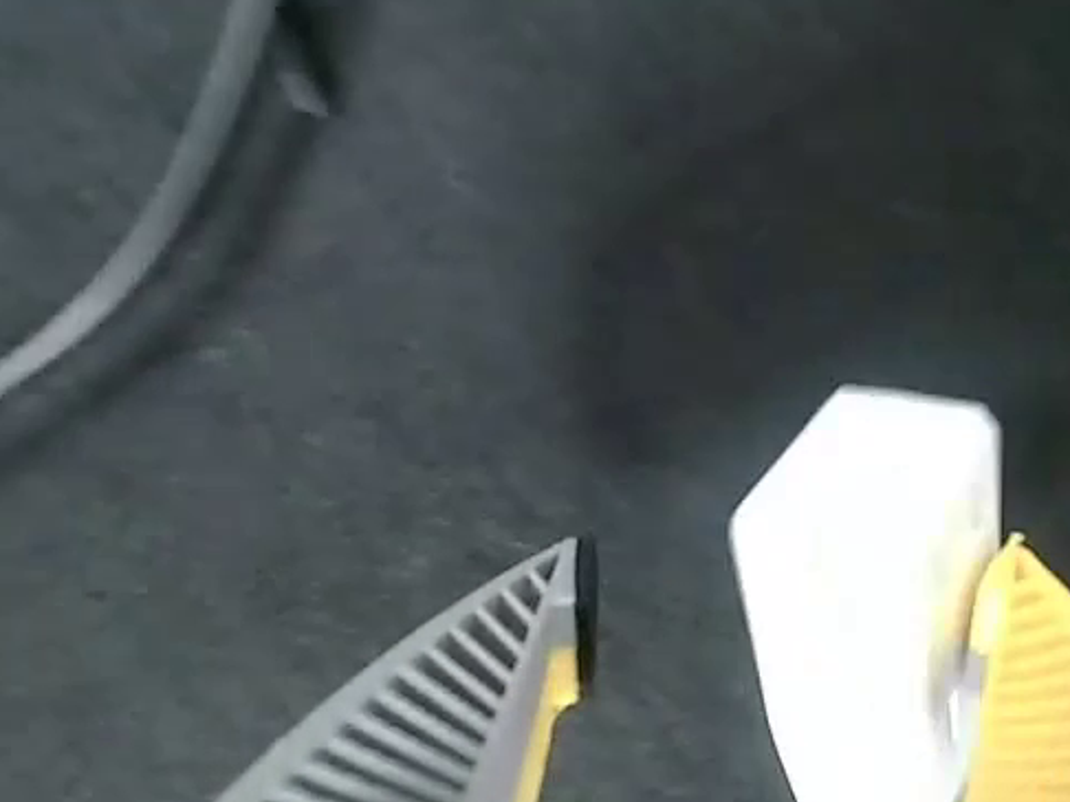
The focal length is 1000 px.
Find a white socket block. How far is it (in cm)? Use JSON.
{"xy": [866, 538], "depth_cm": 10.6}
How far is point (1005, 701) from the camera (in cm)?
9.4
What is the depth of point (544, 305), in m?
0.134
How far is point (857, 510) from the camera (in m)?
0.110
